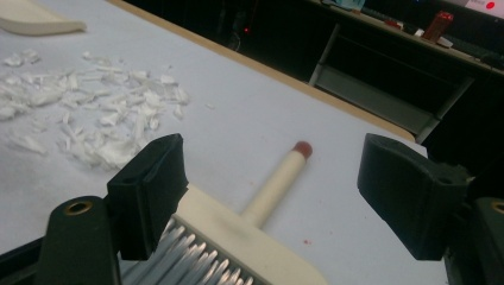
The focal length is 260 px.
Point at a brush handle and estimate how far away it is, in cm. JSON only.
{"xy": [276, 183], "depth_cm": 26.3}
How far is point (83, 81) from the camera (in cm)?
31.7
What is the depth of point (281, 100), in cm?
42.0
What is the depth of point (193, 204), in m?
0.208
